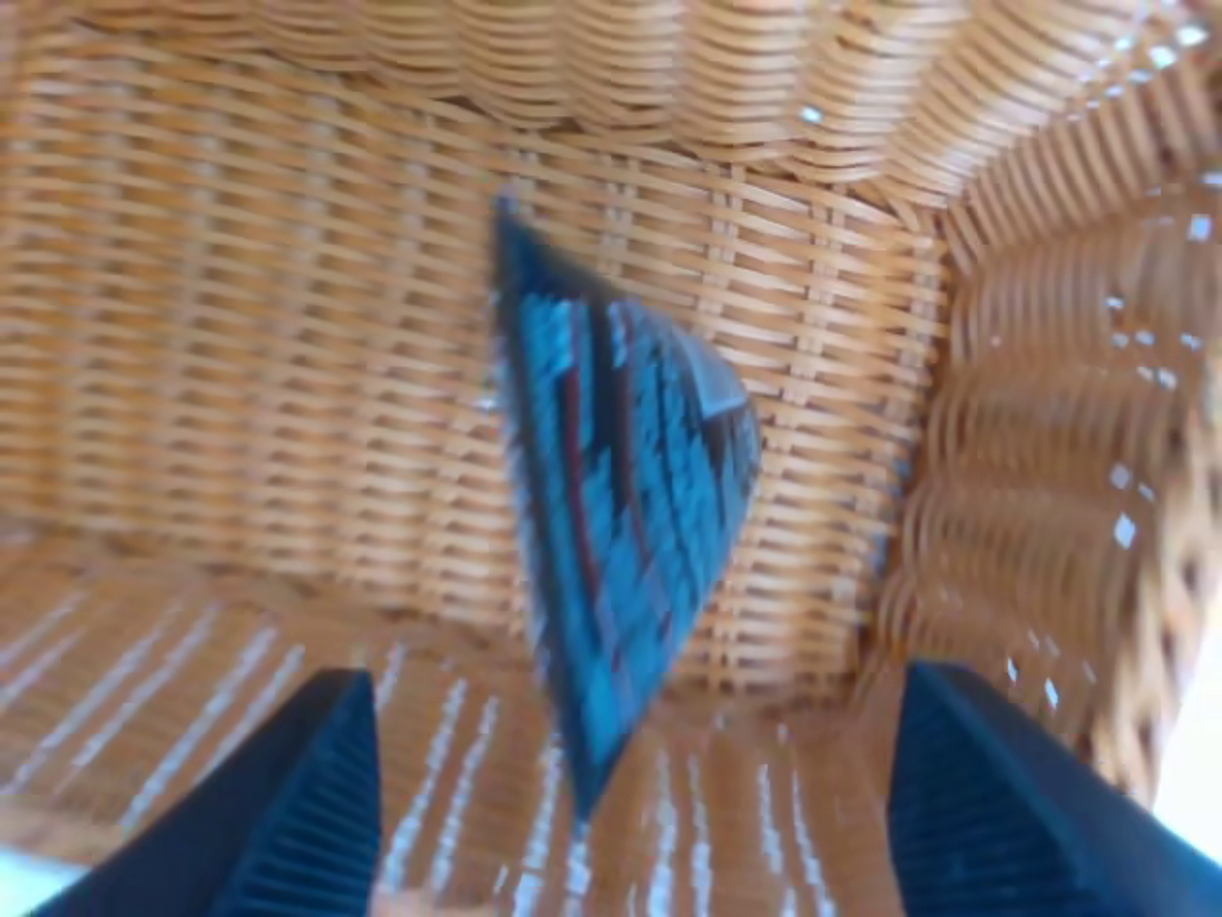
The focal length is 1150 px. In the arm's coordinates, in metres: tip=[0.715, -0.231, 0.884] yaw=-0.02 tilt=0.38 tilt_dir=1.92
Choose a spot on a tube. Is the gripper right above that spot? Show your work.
Tube: pixel (623, 514)
Going straight down, the gripper lands at: (688, 654)
Gap right in the picture ≈ -0.008 m
Gap up in the picture ≈ 0.022 m
Picture right, in the arm's axes = (cos(yaw), sin(yaw)) = (cos(-0.02), sin(-0.02)) = (1.000, -0.020)
Picture up, in the arm's axes = (-sin(yaw), cos(yaw)) = (0.020, 1.000)
Move = gap right * picture right + gap up * picture up = -0.008 * (1.000, -0.020) + 0.022 * (0.020, 1.000) = (-0.008, 0.022) m
New position = tip + move = (0.715, -0.231) + (-0.008, 0.022) = (0.707, -0.209) m
Distance to move = sqrt((-0.008)^2 + 0.022^2) = 0.023 m
Lined up (within 0.02 m)? 0.023 >= 0.02, so no
